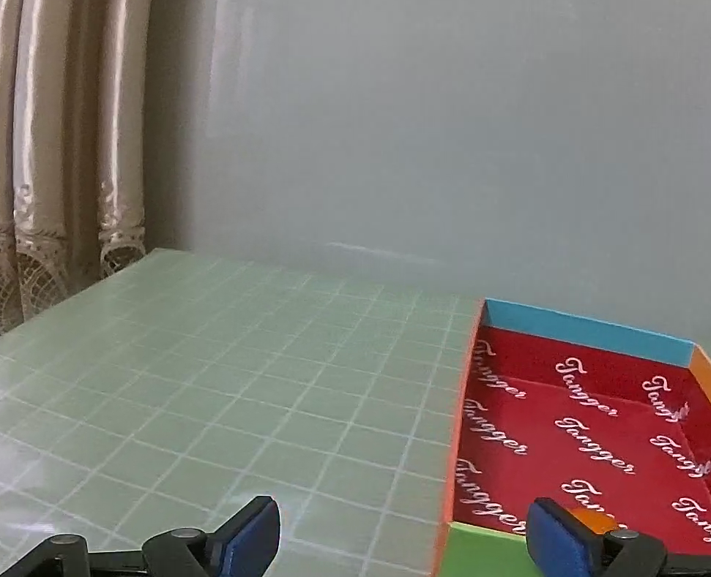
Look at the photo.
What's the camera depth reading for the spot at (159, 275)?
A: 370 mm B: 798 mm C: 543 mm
C: 543 mm
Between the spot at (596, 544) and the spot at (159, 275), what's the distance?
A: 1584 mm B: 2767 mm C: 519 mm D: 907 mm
C: 519 mm
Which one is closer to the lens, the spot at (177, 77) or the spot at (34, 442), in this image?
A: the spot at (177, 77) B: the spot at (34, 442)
B: the spot at (34, 442)
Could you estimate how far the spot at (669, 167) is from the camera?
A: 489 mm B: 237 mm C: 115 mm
A: 489 mm
